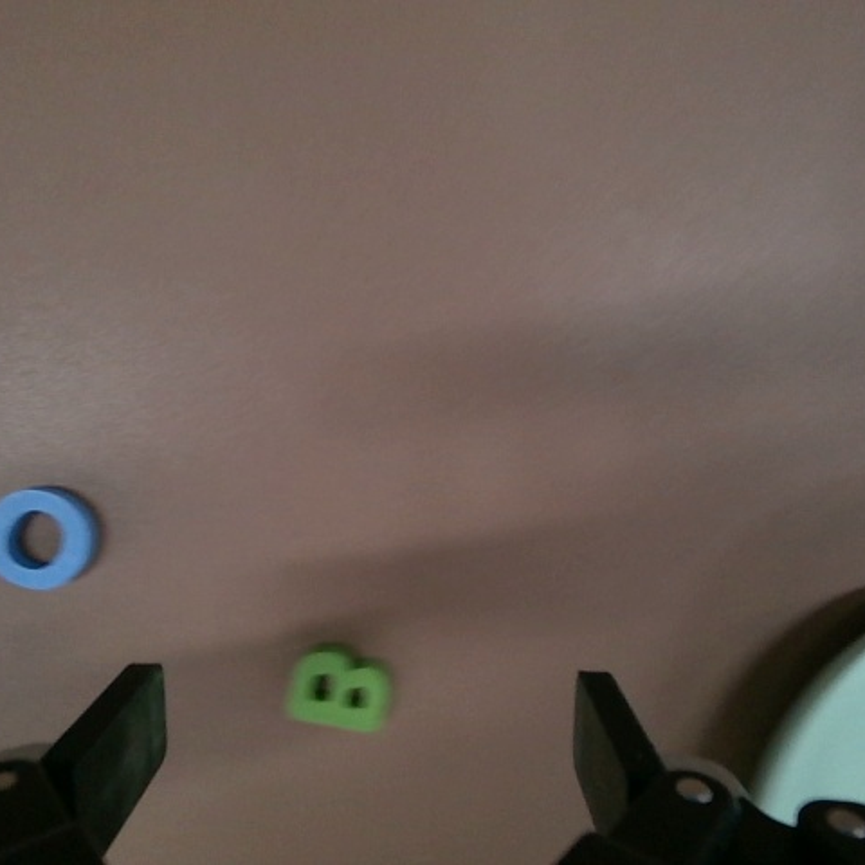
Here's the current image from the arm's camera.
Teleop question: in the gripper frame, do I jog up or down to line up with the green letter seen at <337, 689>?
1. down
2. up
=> 1
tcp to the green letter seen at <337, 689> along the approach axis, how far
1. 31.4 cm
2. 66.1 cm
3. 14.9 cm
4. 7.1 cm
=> 4
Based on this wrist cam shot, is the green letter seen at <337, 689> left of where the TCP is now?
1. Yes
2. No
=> 1
